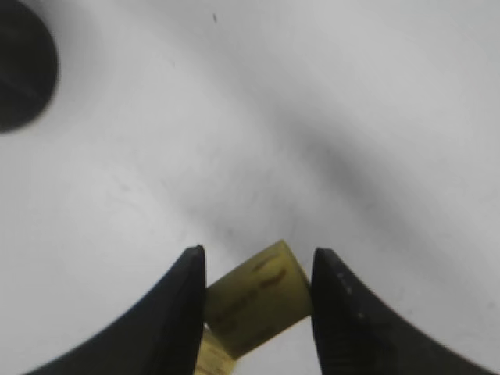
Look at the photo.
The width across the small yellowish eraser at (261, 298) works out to 22 mm.
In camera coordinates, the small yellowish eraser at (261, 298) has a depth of 108 mm.
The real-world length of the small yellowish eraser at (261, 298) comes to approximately 31 mm.
